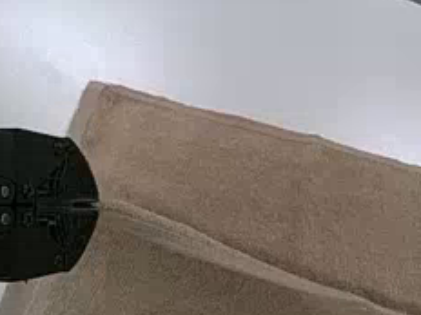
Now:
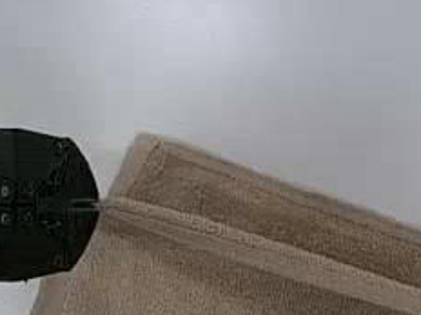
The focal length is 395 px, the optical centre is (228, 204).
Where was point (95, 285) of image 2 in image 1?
[117, 167]
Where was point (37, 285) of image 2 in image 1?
hidden
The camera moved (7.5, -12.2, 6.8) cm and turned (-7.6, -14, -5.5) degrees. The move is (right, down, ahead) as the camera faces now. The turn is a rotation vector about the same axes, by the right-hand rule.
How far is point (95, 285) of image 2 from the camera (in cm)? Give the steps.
Same point in image 1: (117, 167)
Lens distortion: small
Corrected for the turn = (117, 167) rotated by (7.6, 14, 5.5) degrees = (221, 110)
Parallax in y = 110 - 285 = -175 px
Pixels from centre = 110 - 204 = -94 px
Depth = (focal length · move down - pixels from centre · move ahead) / parallax = (395 · (-12.2) - (-94) · 6.8) / (-175) = (-4819 - (-639.2)) / (-175) = -4179.8 / (-175) = 23.9 cm
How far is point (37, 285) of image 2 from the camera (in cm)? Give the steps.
Same point in image 1: hidden, so can't triangulate
Estimated depth ≈ 24.7 cm
